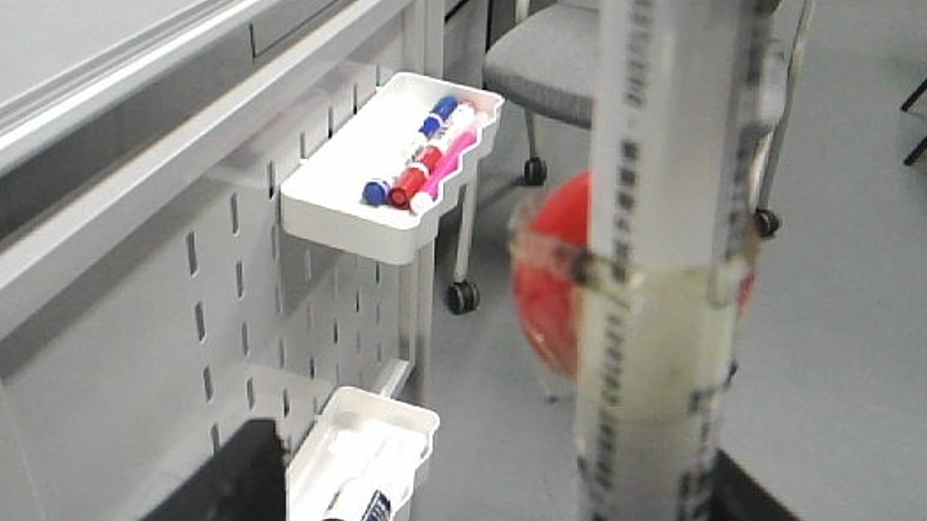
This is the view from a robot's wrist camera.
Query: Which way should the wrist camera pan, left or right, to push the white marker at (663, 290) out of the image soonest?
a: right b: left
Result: b
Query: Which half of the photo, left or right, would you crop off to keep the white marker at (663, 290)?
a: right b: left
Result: b
